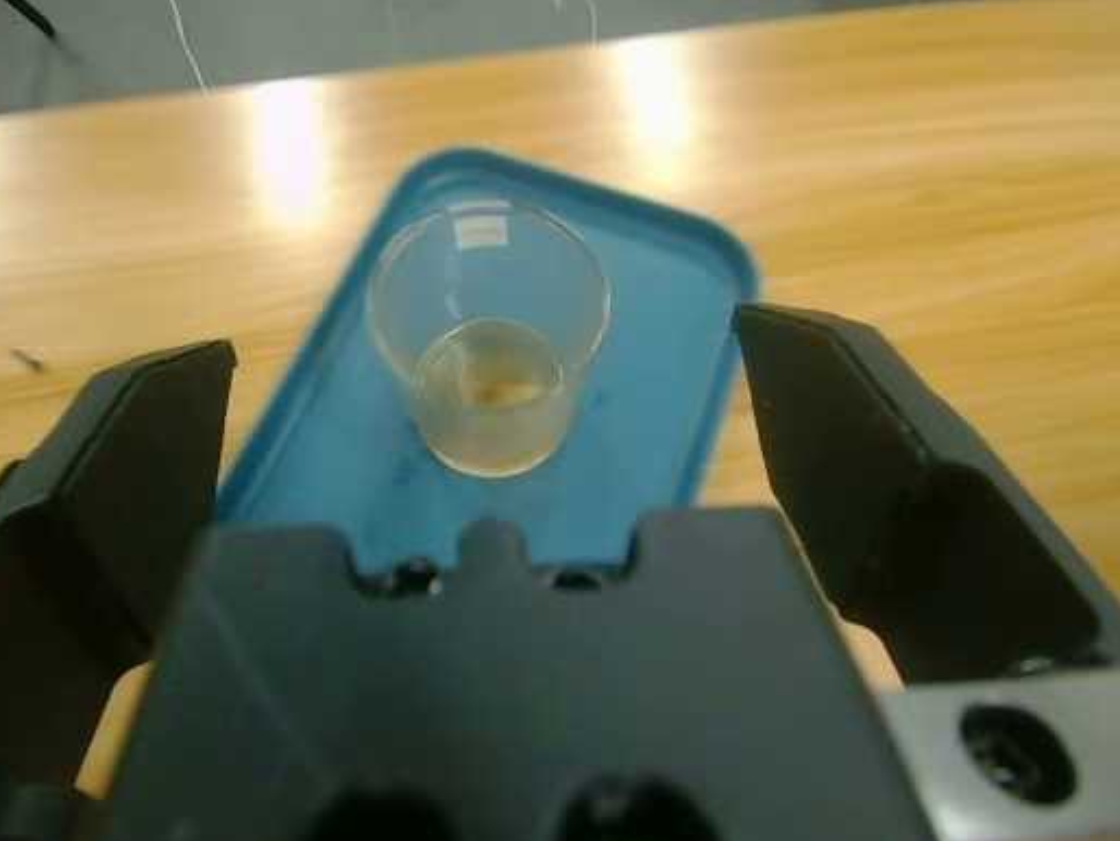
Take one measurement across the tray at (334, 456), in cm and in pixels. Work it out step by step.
True span ≈ 17.1 cm
Edge pixels: (317, 323), (708, 453)
Apparent span = √((708 − 317)² + (453 − 323)²) = 412 px
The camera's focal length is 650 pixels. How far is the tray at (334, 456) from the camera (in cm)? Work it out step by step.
Depth = focal length × true span ÷ apparent span = 650 × 17.1 ÷ 412 = 27.0 cm
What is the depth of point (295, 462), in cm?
26.5
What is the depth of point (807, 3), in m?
1.387
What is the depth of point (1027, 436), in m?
0.258
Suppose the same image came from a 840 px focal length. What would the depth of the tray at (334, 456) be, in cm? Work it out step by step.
Depth = focal length × true span ÷ apparent span = 840 × 17.1 ÷ 412 = 34.9 cm
